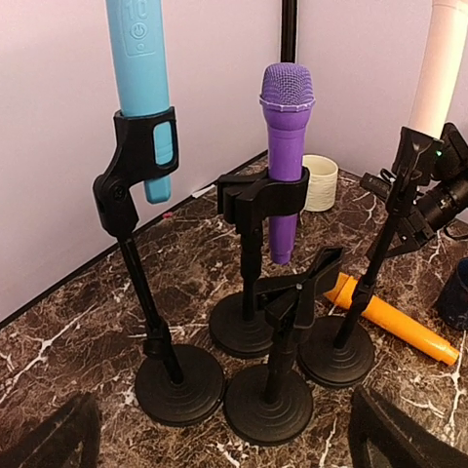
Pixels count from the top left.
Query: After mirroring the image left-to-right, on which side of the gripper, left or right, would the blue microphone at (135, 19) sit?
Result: right
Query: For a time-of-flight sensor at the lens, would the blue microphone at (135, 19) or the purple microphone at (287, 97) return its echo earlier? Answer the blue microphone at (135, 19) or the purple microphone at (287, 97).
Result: the blue microphone
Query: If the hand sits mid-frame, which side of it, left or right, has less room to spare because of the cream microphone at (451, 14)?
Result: right
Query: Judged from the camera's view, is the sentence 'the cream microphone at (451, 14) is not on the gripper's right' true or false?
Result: false
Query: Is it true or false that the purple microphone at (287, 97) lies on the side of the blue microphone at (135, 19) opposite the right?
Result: false
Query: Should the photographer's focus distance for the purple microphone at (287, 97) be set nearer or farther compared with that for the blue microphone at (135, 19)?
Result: farther
